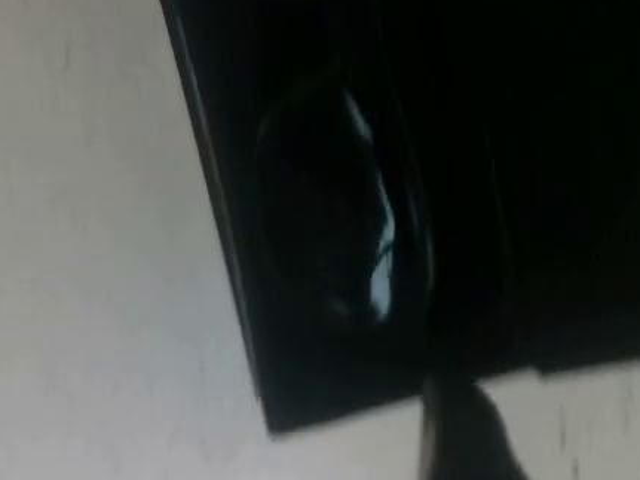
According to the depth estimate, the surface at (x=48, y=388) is 0.245 metres from the camera.
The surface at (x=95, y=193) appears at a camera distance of 0.243 metres.
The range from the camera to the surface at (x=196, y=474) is 0.245 metres.
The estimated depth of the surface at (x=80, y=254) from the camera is 0.243 metres.
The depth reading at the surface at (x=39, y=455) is 0.244 metres.
